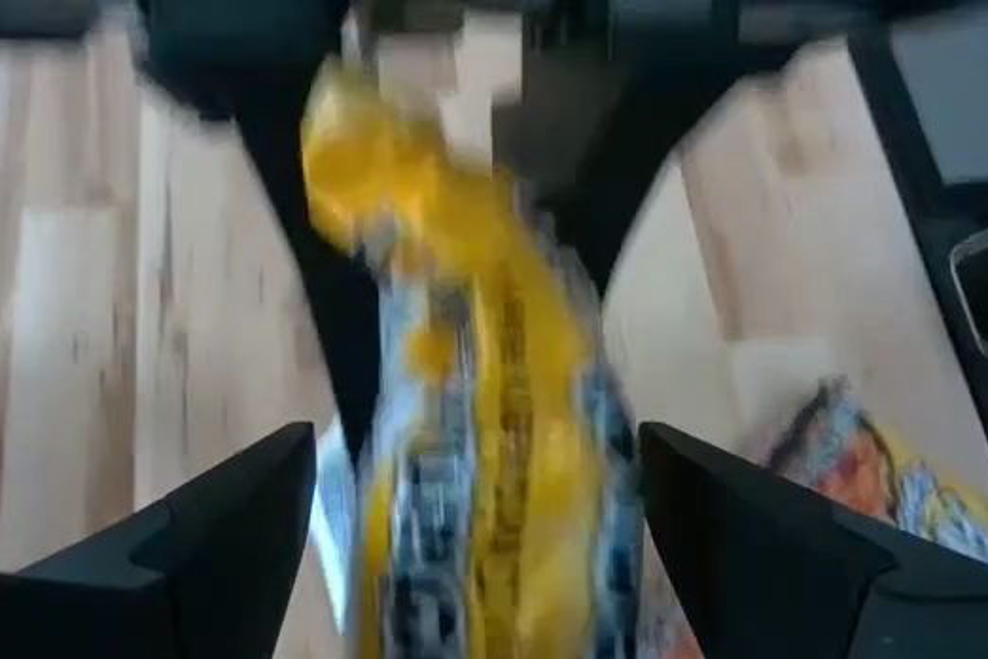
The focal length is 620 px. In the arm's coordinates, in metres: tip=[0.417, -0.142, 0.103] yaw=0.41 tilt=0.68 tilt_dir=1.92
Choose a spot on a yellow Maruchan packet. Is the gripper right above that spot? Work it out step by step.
Yellow Maruchan packet: pixel (519, 463)
Where the gripper would land: (443, 503)
Offset right in the image ≈ -0.001 m
Offset up in the image ≈ -0.007 m (measured in the arm's xy plane; from this camera angle, the point appears above the landing spot)
Image right, in the arm's axes = (cos(yaw), sin(yaw)) = (cos(0.41), sin(0.41)) = (0.917, 0.399)
Image up, in the arm's axes = (-sin(yaw), cos(yaw)) = (-0.399, 0.917)
Move = offset right * image right + offset up * image up = -0.001 * (0.917, 0.399) + (-0.007) * (-0.399, 0.917) = (0.002, -0.007) m
New position = tip + move = (0.417, -0.142) + (0.002, -0.007) = (0.419, -0.149) m
Distance to move = sqrt(0.002^2 + (-0.007)^2) = 0.007 m
Lined up (within 0.02 m)? 0.007 < 0.02, so yes
